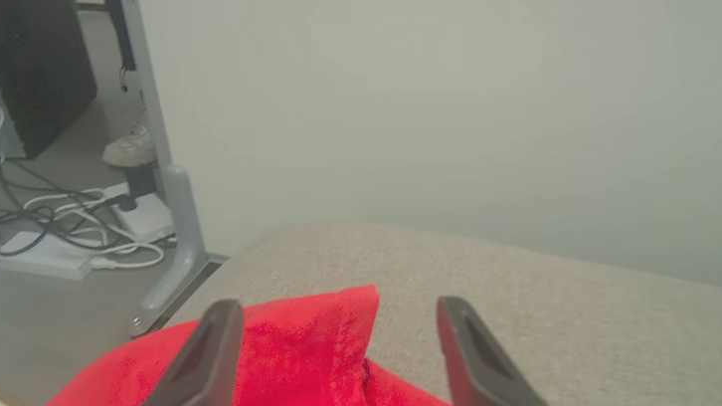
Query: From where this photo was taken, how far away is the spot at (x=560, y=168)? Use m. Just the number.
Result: 0.629
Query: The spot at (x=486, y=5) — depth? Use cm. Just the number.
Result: 56.9
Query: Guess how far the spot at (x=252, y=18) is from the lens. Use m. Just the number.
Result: 0.645
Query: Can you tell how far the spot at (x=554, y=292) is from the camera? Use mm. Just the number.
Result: 352
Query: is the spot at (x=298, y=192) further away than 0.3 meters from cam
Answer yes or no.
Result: Yes
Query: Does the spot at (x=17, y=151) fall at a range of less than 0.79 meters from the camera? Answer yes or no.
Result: No
